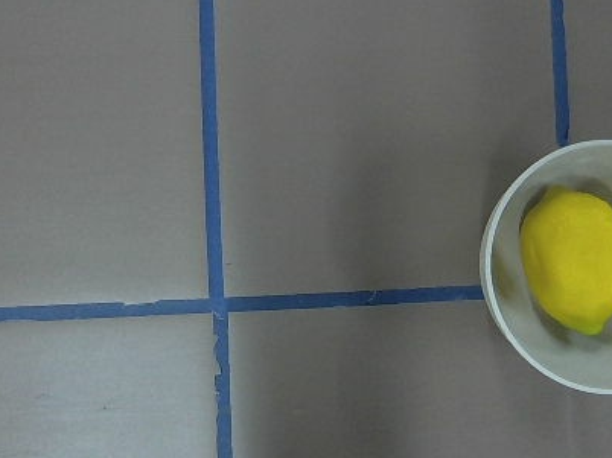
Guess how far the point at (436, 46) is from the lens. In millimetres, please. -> 493
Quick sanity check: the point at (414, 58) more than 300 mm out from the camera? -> Yes
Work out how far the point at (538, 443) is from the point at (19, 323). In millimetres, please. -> 361
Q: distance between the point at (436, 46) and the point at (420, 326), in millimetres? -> 194
